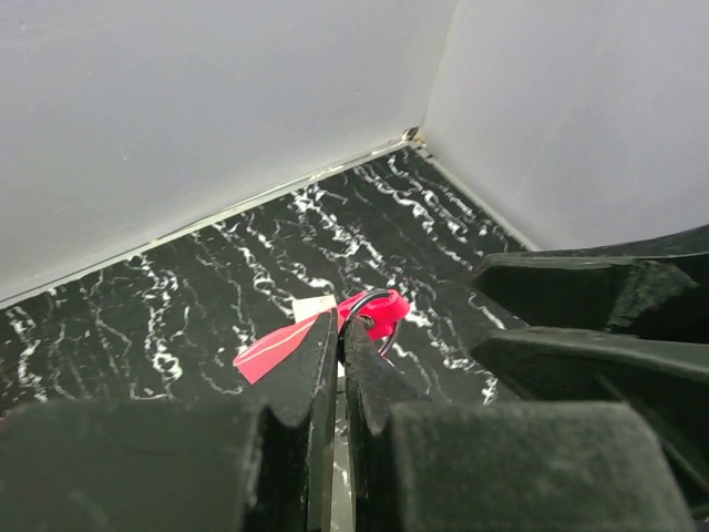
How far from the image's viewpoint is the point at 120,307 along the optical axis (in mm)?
548

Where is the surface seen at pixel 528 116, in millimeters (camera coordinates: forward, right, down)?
(641, 272, -226)

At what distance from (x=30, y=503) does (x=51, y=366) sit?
569mm

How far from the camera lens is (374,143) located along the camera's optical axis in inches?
31.41

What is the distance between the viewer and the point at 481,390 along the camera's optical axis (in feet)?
1.732

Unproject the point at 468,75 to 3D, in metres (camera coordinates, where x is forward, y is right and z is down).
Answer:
(0.706, 0.199, -0.316)

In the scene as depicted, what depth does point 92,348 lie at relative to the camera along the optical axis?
1.675 feet

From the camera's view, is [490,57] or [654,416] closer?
[654,416]

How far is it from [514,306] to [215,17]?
486 mm

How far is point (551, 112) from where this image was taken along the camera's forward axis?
60.9cm

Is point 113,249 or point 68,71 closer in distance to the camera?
point 68,71

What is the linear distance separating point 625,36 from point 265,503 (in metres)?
0.635

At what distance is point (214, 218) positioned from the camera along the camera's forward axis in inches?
25.75

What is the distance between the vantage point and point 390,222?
68.6cm

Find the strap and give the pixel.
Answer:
(283, 346)

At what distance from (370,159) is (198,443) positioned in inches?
30.47

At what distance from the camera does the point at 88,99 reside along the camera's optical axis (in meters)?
0.467

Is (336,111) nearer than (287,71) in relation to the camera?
No
